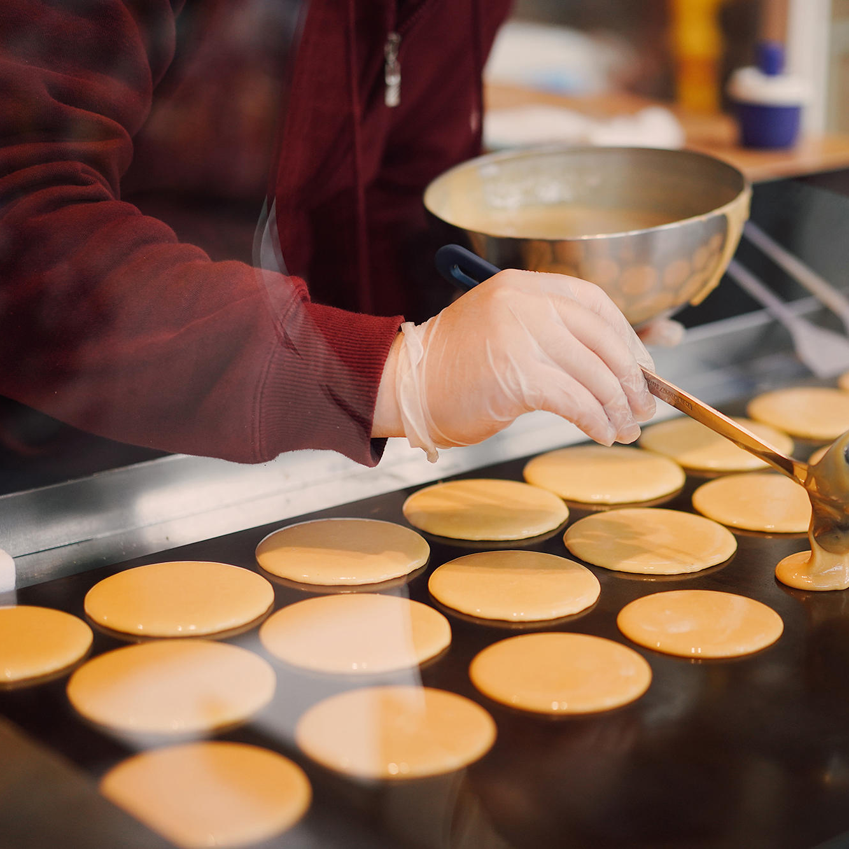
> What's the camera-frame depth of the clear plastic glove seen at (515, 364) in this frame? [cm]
80.1 cm
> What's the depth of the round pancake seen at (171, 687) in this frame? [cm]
73.8 cm
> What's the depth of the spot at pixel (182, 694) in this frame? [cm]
73.4 cm
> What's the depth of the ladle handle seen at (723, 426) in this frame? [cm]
84.2 cm
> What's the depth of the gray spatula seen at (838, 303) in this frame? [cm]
119.4 cm
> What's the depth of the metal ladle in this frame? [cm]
82.2 cm
